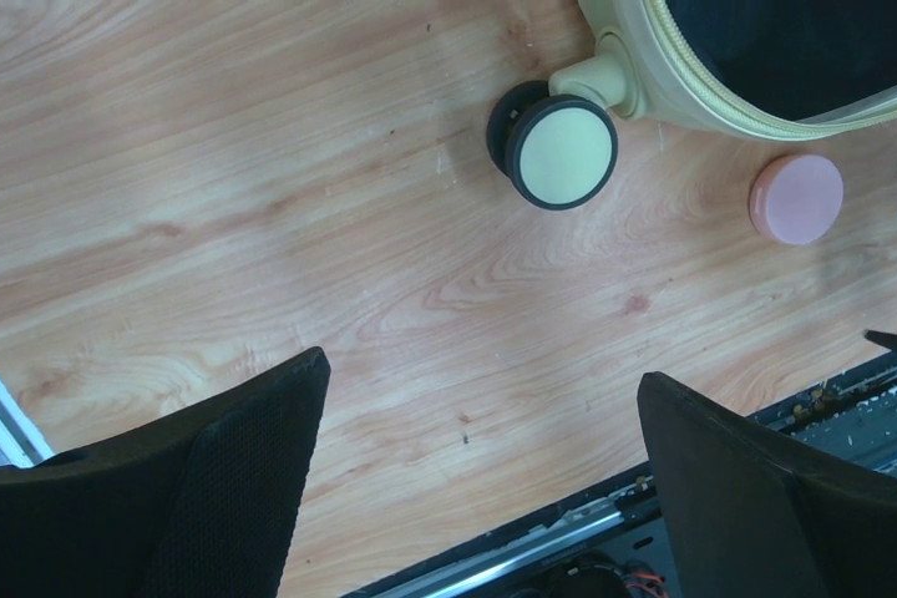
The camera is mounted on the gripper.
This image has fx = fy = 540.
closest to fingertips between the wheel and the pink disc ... the wheel
